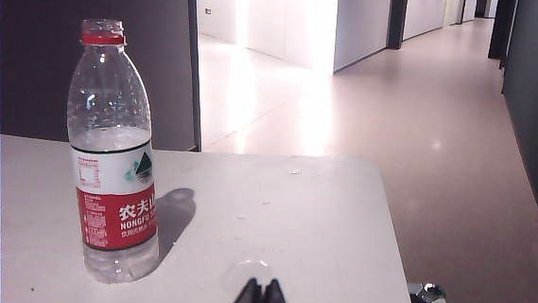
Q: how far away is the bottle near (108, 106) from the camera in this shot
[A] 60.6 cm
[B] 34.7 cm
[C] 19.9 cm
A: [B]
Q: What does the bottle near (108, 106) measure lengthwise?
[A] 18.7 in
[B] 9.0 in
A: [B]
